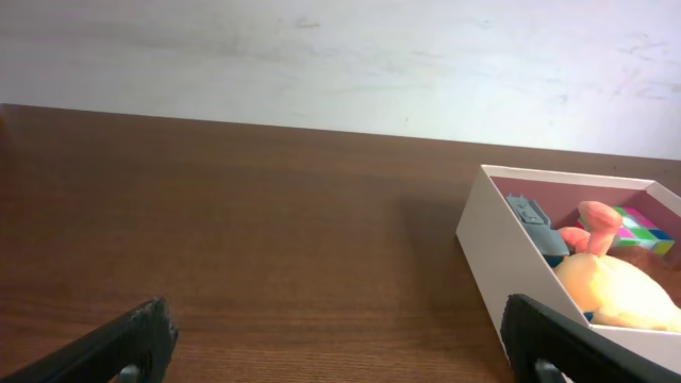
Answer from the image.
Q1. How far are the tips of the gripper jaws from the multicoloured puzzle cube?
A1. 38.5 cm

